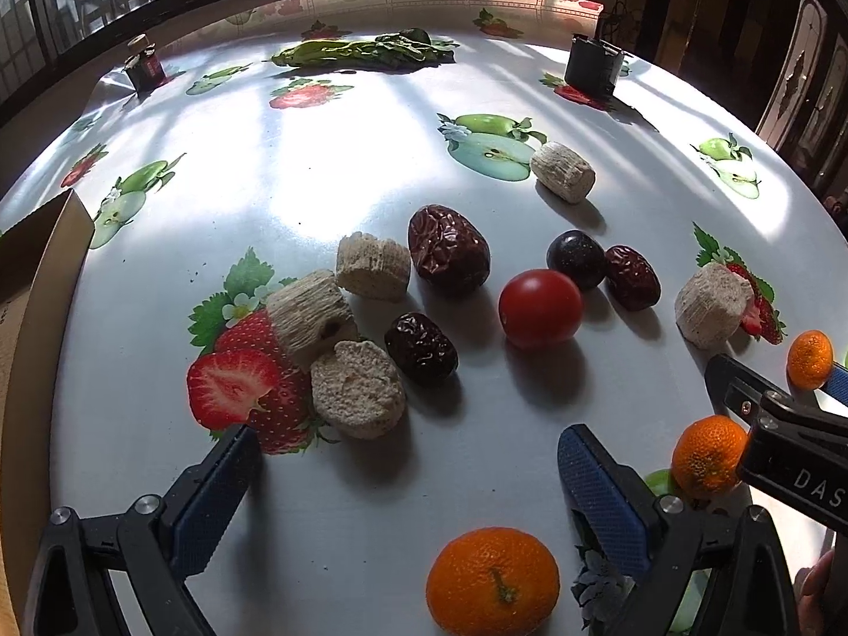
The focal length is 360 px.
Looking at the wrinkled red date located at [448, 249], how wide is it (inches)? ~1 in.
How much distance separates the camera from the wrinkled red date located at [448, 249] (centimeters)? ~13 cm.
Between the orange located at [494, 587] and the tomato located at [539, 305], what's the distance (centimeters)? ~9 cm.
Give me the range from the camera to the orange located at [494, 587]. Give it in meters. ~0.07 m.
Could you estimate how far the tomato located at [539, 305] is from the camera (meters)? ~0.11 m.
